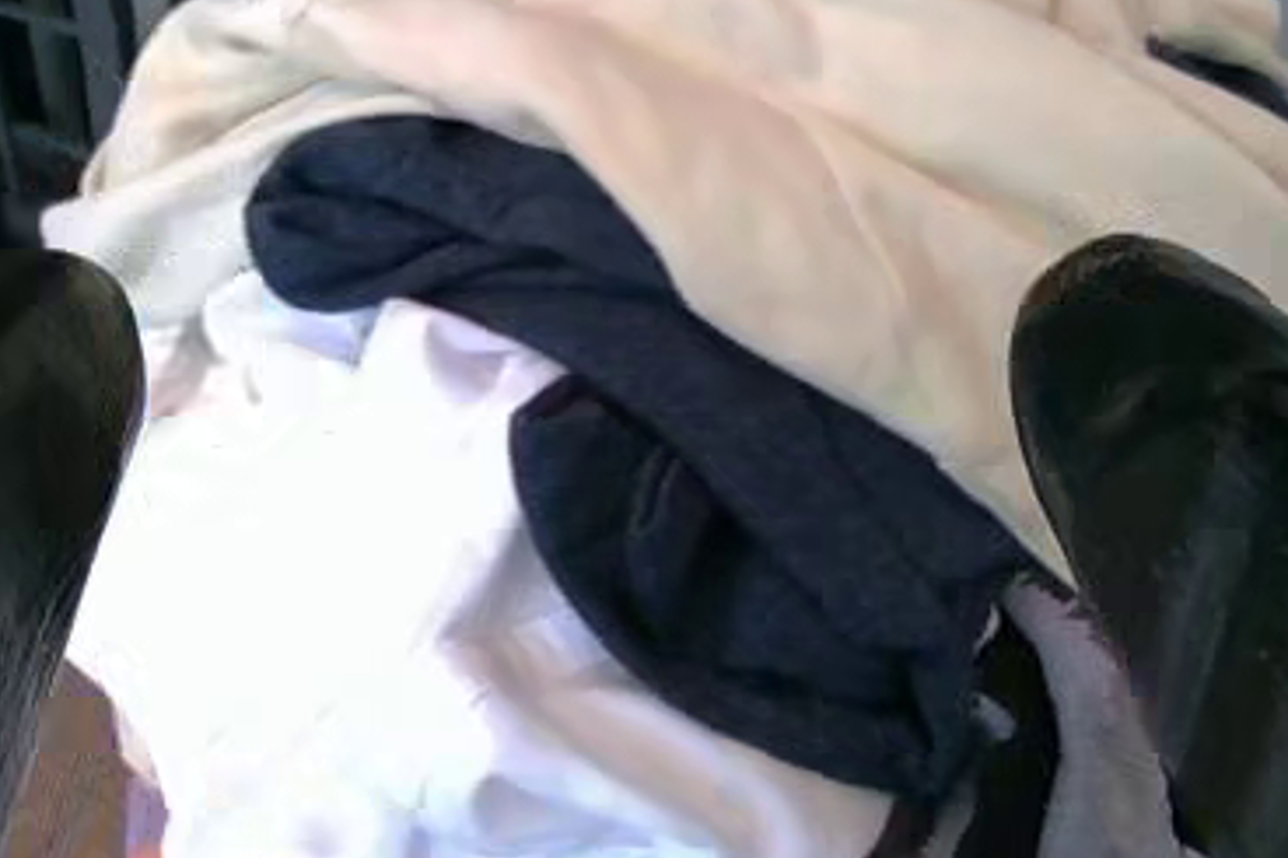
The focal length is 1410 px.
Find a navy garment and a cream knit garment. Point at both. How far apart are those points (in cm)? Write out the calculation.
Navy garment: at (771, 555), depth ≈ 23.1 cm
Cream knit garment: at (831, 22), depth ≈ 26.2 cm
Gap in the image plane ≈ 9.4 cm
Depth gap = 26.2 − 23.1 = 3.1 cm
Total distance = √(gap in the image plane² + depth gap²) = √(9.4² + 3.1²) = 9.9 cm
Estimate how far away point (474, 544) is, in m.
0.228
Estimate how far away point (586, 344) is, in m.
0.242
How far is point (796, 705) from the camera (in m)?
0.224
